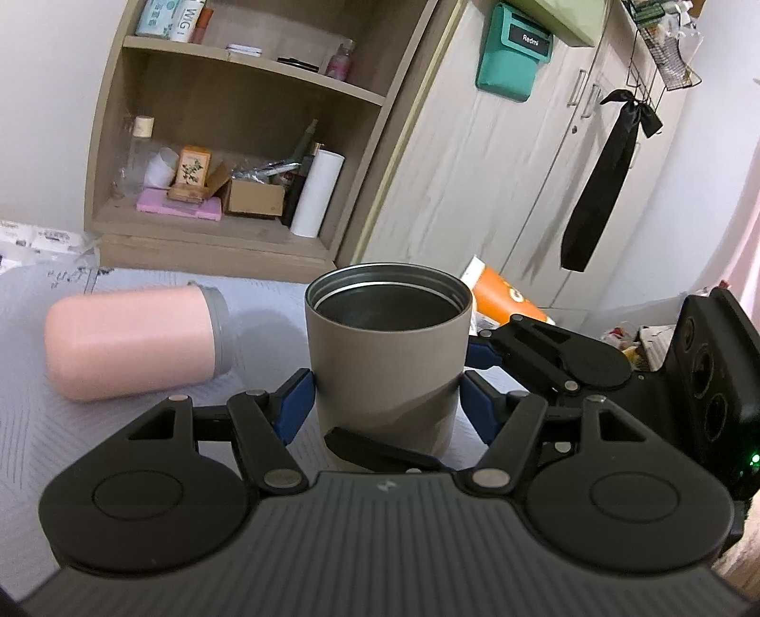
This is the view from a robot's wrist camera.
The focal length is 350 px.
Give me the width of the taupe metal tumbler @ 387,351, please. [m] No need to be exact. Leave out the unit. 0.06
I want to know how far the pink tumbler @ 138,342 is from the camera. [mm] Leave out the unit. 149
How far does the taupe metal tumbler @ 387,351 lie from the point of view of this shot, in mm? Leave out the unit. 117
